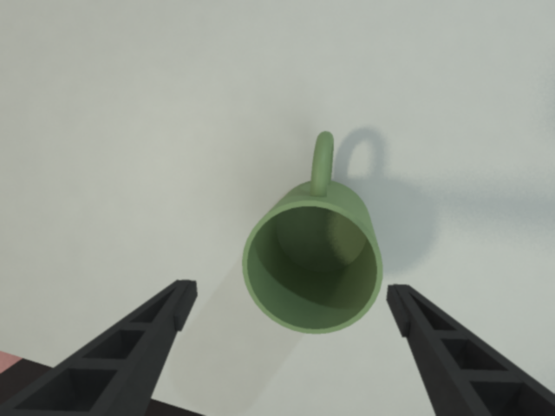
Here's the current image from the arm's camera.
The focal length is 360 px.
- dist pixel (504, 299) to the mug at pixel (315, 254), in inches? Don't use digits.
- six inches
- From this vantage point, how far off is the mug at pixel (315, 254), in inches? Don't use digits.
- eleven inches
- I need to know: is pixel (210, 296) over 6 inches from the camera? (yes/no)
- yes
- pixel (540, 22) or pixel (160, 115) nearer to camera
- pixel (540, 22)
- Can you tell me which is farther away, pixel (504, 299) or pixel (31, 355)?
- pixel (31, 355)
